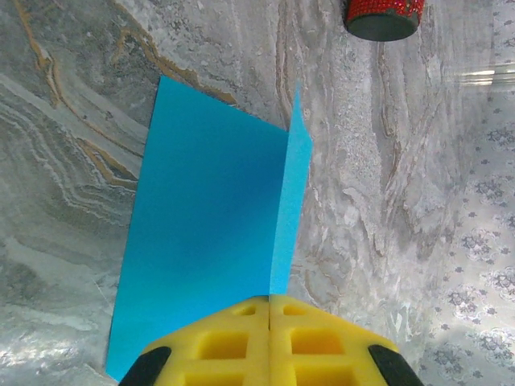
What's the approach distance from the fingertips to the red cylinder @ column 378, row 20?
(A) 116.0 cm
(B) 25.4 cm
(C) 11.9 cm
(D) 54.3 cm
(C)
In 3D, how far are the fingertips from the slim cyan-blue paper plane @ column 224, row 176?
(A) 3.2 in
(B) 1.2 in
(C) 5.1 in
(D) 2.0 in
(D)
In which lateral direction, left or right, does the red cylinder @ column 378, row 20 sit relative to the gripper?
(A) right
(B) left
(A)
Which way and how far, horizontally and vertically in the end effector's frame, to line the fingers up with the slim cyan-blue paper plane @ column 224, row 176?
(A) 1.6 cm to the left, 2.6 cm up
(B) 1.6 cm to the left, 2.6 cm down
(A)
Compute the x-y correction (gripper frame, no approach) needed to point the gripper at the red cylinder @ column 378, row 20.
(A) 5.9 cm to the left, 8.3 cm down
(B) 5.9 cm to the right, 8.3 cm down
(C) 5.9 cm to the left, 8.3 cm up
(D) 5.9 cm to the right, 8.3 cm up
(D)
